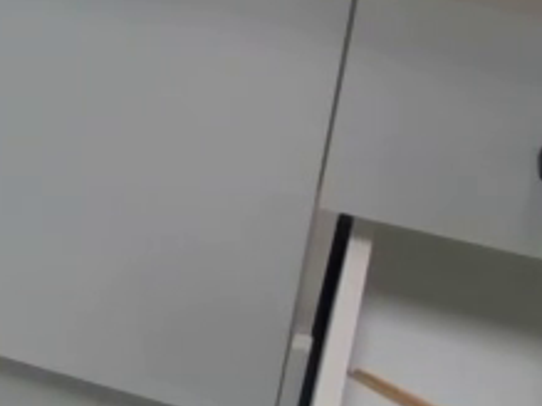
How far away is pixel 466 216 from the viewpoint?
545 millimetres

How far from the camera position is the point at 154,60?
49.9cm

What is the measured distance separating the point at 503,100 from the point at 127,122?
24.4cm

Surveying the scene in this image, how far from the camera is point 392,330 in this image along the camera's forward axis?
2.432 ft

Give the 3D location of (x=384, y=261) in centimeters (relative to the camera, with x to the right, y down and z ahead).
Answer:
(10.7, 5.5, 78.2)

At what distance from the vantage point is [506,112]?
47.1cm

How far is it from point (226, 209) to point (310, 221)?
6.3 cm

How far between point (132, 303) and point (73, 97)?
0.247 m

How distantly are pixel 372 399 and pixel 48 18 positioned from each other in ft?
1.374

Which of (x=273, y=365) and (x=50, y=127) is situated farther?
(x=273, y=365)

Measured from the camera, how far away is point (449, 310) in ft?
2.493

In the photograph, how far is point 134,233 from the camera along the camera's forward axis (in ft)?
2.114

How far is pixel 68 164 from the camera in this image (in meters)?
0.597

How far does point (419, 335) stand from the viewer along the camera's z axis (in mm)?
743

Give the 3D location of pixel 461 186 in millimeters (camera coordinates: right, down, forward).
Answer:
(120, -11, 526)

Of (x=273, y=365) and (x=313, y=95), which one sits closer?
(x=313, y=95)

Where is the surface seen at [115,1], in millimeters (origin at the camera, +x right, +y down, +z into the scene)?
(-93, -120, 469)

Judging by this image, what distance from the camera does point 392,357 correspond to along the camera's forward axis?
72.7 centimetres

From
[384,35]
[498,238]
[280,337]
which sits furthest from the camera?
[280,337]

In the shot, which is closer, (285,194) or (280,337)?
(285,194)

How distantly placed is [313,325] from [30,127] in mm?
289

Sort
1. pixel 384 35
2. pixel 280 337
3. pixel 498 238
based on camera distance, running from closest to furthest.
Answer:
pixel 384 35
pixel 498 238
pixel 280 337

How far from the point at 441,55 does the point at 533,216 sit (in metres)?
0.143
